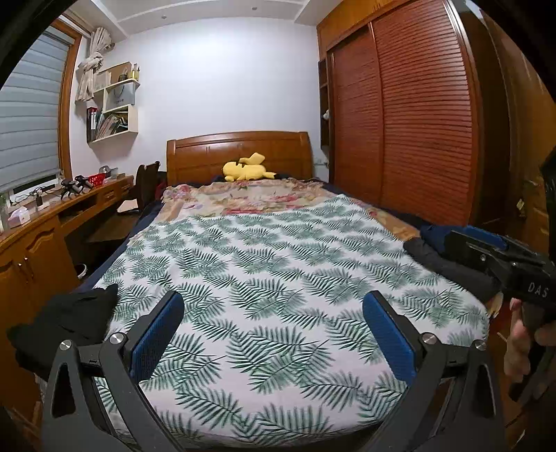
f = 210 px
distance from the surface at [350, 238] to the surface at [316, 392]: 64.4 centimeters
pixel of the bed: [278, 264]
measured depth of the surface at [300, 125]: 191.2 centimeters
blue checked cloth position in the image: Not in view
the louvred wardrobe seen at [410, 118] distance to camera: 82.8 centimeters
